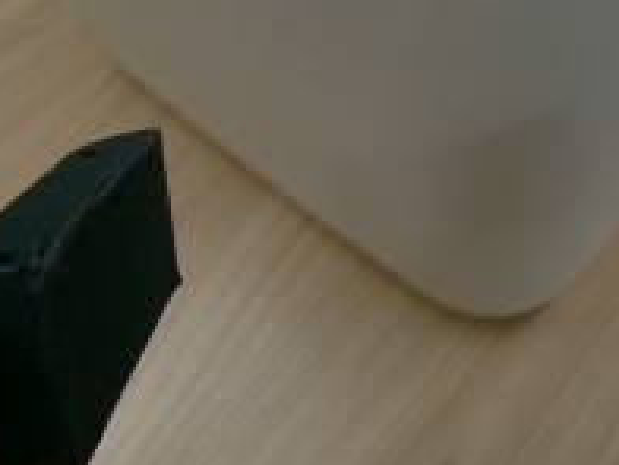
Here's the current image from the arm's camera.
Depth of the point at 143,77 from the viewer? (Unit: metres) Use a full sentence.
Seen from the camera, the point at 143,77 lies at a depth of 0.292 metres.
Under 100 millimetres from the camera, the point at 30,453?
yep
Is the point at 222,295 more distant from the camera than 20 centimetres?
yep
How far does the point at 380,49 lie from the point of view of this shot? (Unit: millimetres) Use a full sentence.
The depth of the point at 380,49 is 145 millimetres.
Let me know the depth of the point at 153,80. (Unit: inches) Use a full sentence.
From the lens, the point at 153,80 is about 11.2 inches away.
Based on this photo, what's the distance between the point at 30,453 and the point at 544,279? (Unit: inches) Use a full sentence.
A string stretched from the point at 30,453 to the point at 544,279 would measure 6.5 inches.
